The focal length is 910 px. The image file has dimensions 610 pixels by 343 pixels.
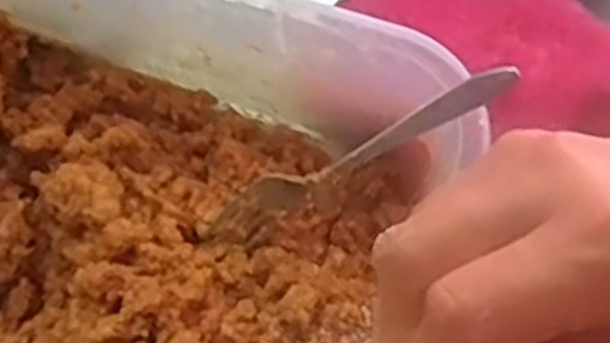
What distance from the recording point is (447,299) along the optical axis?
0.21m

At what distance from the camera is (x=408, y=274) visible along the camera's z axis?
0.737 feet

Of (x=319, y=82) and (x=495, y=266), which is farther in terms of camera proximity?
(x=319, y=82)

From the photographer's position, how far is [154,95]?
18.14 inches

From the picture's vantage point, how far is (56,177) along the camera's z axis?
1.354 ft

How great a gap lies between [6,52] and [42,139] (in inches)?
2.30

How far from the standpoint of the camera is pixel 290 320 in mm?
397

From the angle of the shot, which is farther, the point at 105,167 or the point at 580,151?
the point at 105,167

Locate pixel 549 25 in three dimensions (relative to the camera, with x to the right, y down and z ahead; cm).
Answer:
(11.4, -6.9, 41.7)

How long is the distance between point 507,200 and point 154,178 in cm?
24.1

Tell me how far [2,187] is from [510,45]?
9.65 inches

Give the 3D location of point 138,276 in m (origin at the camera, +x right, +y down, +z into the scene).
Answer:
(-0.072, 0.045, 0.403)

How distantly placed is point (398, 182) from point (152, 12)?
0.14 metres

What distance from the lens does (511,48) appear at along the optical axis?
16.37 inches

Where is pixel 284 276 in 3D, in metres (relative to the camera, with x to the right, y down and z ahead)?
(-0.009, 0.046, 0.405)

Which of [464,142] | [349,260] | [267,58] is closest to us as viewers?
[464,142]

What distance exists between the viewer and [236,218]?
0.41 metres

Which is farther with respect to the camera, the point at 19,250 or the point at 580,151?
the point at 19,250

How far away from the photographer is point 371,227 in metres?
0.43

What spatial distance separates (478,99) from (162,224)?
16.3cm

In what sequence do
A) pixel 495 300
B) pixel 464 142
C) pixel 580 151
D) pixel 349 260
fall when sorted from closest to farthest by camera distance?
pixel 495 300, pixel 580 151, pixel 464 142, pixel 349 260

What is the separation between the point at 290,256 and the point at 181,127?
0.09 m

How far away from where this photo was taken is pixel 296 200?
396 millimetres
